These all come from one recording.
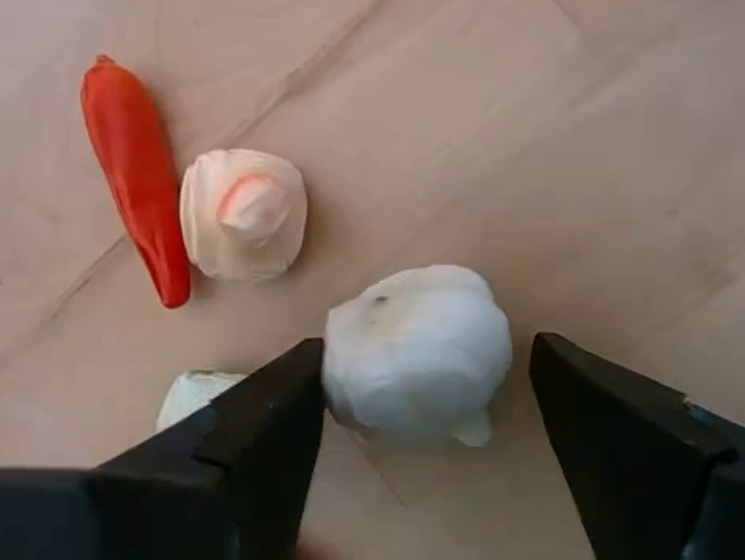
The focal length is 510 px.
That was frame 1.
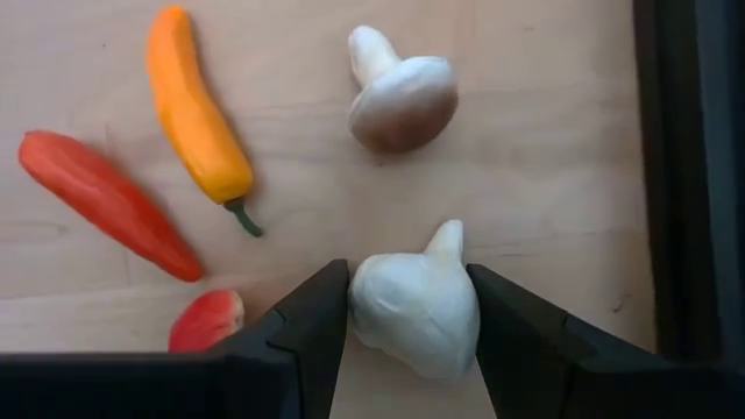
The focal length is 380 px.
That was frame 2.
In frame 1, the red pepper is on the left.
